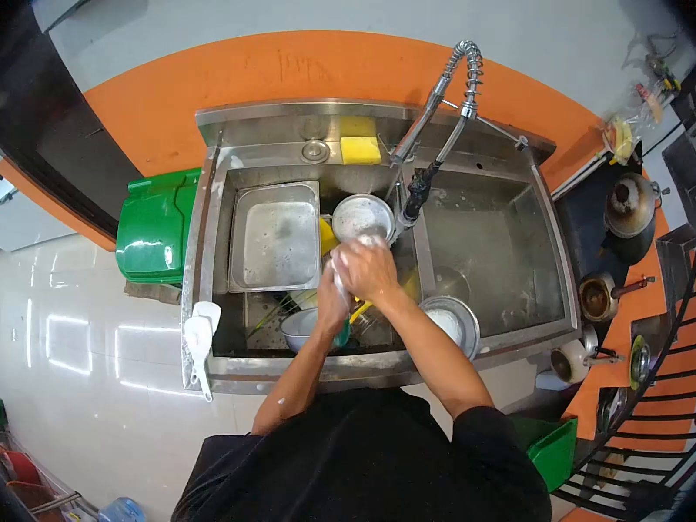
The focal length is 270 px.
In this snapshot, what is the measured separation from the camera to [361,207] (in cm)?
86.6

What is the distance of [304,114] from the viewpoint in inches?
26.16

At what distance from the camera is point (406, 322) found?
0.416 meters

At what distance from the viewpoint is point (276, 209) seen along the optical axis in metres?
0.837

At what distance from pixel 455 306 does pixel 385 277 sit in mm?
246

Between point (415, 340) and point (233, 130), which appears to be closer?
point (415, 340)

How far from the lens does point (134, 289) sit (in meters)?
1.269

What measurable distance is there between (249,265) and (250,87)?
0.513 meters

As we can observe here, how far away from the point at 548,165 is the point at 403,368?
3.222 feet

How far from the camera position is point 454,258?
2.960 ft

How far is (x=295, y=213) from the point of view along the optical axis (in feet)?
2.778

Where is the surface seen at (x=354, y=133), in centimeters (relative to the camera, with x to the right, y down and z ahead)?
(1.8, -37.3, 71.7)

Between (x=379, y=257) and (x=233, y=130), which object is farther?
(x=233, y=130)

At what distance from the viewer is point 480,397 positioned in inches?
12.74

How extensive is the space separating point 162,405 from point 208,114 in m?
1.493

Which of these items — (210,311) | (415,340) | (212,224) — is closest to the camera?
(415,340)

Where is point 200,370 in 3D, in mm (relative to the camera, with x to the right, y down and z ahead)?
(-325, 241, 487)

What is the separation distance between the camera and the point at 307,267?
2.661ft

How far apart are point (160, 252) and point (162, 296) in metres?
0.908

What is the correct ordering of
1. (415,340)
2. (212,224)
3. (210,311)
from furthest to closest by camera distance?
(212,224), (210,311), (415,340)

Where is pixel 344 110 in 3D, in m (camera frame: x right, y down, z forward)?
(-0.009, -0.419, 0.662)

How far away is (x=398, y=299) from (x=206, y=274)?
1.500 ft
